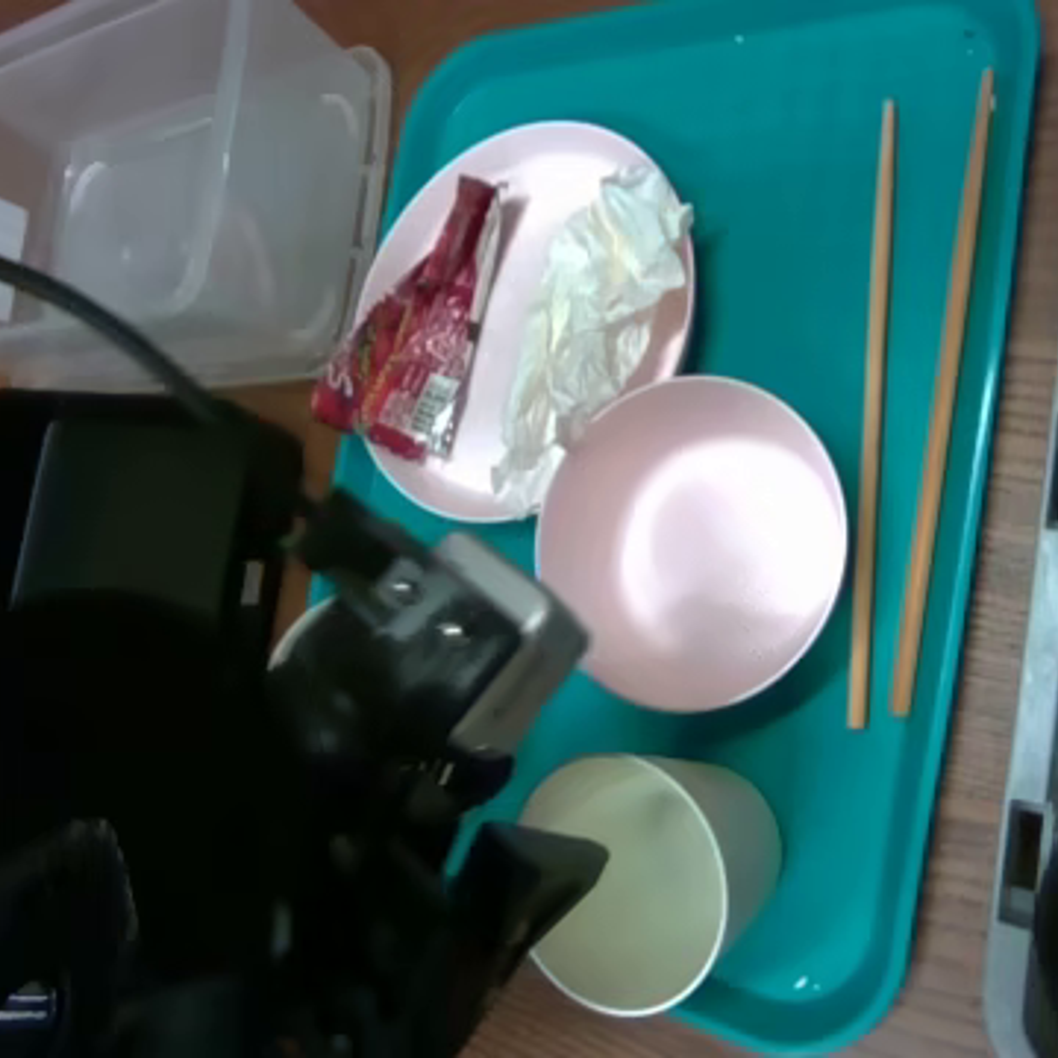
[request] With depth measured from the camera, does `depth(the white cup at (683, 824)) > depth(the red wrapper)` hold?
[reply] No.
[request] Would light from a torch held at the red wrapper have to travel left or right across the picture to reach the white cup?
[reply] Right.
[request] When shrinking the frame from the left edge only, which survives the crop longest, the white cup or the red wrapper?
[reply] The white cup.
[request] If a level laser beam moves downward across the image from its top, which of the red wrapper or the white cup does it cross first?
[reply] The red wrapper.
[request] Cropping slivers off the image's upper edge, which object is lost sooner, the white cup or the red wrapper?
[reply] The red wrapper.
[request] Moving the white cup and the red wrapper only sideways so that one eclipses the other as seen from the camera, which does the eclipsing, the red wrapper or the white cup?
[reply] The white cup.
